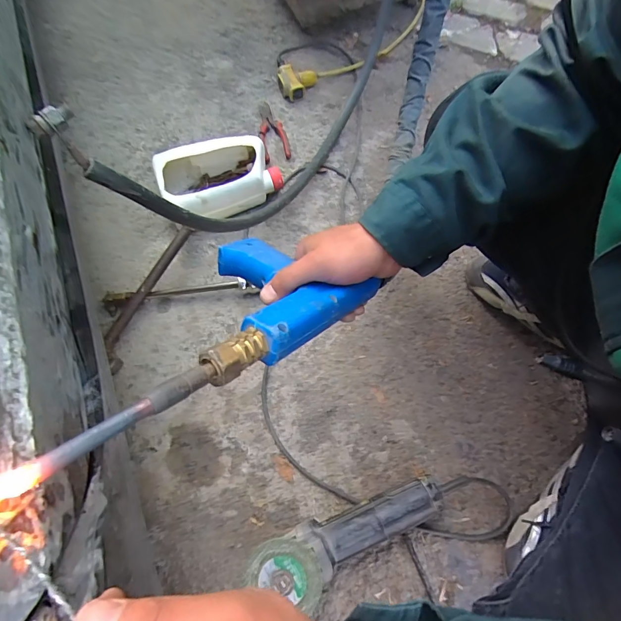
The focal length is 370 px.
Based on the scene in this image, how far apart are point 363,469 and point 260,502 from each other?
0.170 m

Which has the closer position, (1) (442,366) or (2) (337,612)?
(2) (337,612)

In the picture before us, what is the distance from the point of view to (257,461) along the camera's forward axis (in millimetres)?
599

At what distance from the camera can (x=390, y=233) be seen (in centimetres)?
32.6

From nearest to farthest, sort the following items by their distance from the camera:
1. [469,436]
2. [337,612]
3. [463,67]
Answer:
[337,612], [469,436], [463,67]

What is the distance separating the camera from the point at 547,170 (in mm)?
311

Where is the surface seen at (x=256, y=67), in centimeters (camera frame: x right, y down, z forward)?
(-13.6, -61.0, 92.9)

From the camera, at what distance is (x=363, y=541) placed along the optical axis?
497 millimetres

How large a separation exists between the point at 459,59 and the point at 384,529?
1044 mm

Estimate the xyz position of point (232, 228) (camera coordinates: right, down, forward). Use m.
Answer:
(-0.131, -0.137, 0.621)

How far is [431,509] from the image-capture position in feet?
1.669

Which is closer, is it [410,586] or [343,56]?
[410,586]

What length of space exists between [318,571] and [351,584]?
0.101 metres

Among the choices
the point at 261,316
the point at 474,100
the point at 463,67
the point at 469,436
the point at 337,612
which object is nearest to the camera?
the point at 261,316

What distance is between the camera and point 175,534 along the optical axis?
22.48 inches

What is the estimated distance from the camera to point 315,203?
0.771 meters

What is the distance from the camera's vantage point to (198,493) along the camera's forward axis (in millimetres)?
589

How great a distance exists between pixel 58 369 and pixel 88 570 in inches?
5.02

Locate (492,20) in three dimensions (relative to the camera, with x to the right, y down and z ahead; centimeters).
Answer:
(46.3, -73.8, 94.2)

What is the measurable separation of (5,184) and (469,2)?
1174mm

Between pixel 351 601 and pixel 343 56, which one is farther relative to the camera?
pixel 343 56

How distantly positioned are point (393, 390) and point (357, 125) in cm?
59.8

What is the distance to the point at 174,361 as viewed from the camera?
0.664m
